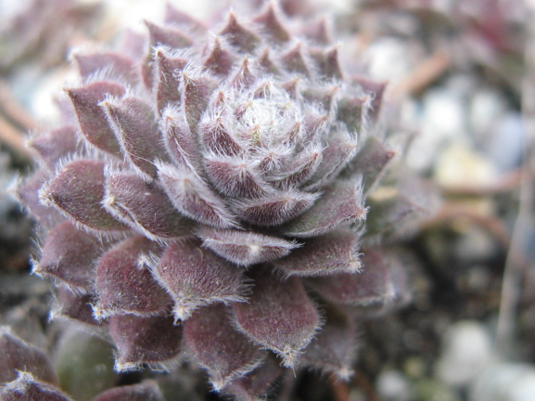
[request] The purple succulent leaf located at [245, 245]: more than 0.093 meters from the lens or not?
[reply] No.
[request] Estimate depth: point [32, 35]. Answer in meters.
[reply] 0.094 meters.
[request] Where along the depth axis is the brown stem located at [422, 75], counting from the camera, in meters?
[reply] 0.100 meters.
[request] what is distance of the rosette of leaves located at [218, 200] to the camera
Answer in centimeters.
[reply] 5.2 centimeters.
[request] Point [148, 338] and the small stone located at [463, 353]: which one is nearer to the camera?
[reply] Point [148, 338].
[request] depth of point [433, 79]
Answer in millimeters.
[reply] 103 millimeters.
